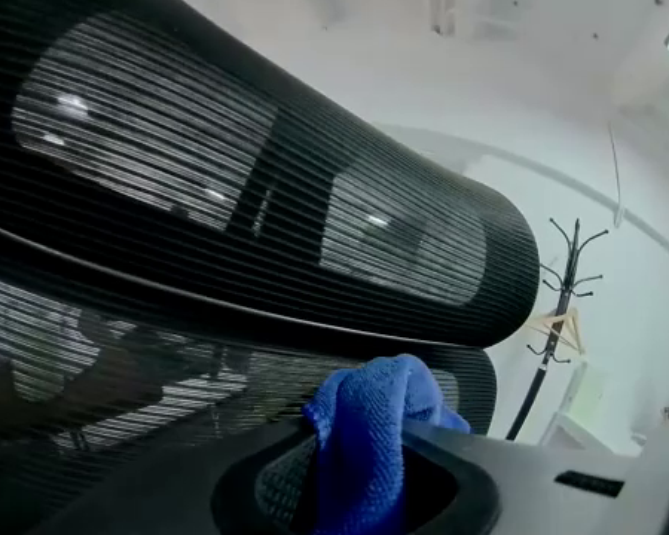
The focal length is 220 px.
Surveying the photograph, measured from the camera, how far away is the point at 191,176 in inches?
3.35

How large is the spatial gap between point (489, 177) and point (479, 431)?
150.1 cm

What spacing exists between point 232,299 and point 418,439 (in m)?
0.094

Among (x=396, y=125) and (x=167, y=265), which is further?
(x=396, y=125)

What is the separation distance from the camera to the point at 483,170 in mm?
1226

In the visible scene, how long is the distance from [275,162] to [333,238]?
1.90 inches

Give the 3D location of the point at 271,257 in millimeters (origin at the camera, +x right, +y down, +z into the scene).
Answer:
(-29, -5, 103)

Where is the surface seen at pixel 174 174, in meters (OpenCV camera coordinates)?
(-0.065, -0.040, 0.080)

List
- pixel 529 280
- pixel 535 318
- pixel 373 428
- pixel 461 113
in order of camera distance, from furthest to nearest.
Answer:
pixel 461 113 > pixel 535 318 > pixel 529 280 > pixel 373 428

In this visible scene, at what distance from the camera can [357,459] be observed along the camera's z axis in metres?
0.063

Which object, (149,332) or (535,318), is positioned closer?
(149,332)

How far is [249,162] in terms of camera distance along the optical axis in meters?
0.101

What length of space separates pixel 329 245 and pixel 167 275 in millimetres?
76

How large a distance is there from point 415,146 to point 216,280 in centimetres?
180.2

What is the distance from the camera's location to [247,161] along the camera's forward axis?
101mm

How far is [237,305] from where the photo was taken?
9.5cm

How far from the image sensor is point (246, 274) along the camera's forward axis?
0.319 ft

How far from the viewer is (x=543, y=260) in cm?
101.5

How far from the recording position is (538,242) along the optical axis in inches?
41.00

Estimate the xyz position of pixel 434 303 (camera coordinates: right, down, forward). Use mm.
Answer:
(67, 23, 140)

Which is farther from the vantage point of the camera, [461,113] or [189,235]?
[461,113]

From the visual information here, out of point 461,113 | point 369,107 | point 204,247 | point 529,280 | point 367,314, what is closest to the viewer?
point 204,247
